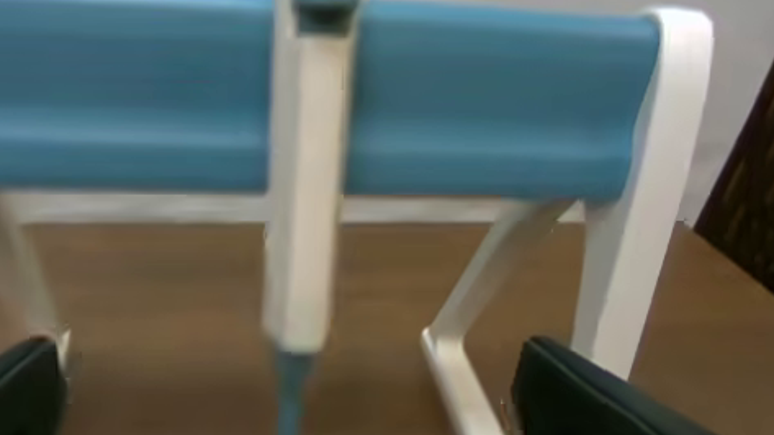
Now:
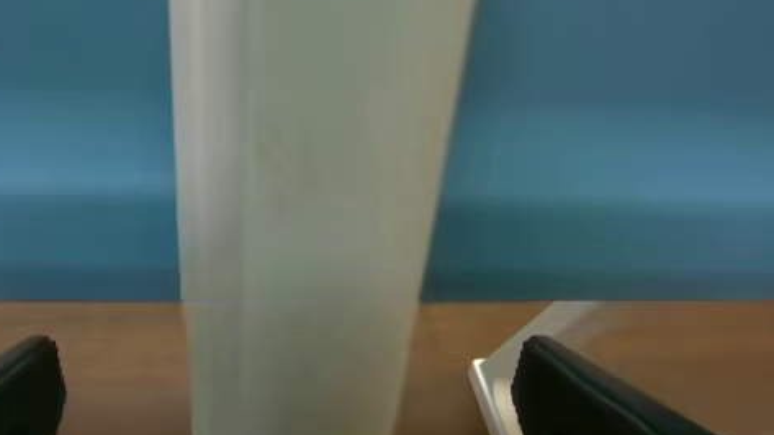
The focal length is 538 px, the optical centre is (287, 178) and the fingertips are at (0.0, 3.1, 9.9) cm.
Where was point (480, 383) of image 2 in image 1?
[427, 341]
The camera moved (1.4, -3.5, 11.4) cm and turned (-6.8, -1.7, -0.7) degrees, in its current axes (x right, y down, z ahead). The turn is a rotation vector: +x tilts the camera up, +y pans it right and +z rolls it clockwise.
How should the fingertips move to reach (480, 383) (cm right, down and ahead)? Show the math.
In image 1: (427, 341)
Lens distortion: small
Without the rotation = (427, 341) rotated by (6.8, 1.7, 0.7) degrees = (438, 276)
Shift in y = 276 - 383 = -107 px
Pixels from centre = 276 - 178 = 98 px
Depth = (focal length * move down - pixels from centre * move ahead) / shift = (538 * (-3.5) - 98 * 11.4) / (-107) = (-1883 - 1117.2) / (-107) = -3000.2 / (-107) = 28.0 cm
Right of the camera = (x - centre x) * depth / focal length = (480 - 287) * 28.0 / 538 = 10.0 cm
Down from the camera = (y - centre y) * depth / focal length = (383 - 178) * 28.0 / 538 = 10.7 cm
Offset = (right, down, depth) - fingertips = (10.0, 10.7, 28.0) - (0.0, 3.1, 9.9) = (10.0, 7.6, 18.1) cm
Between the fingers? no
